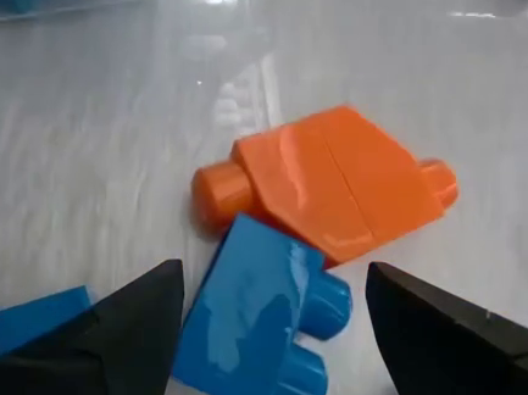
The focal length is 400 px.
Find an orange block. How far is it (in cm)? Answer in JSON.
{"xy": [332, 179], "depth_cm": 16.6}
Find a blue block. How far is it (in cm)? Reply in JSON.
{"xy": [260, 316], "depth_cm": 14.2}
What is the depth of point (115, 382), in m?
0.061
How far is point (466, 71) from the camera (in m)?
0.244
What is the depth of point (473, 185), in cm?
21.9
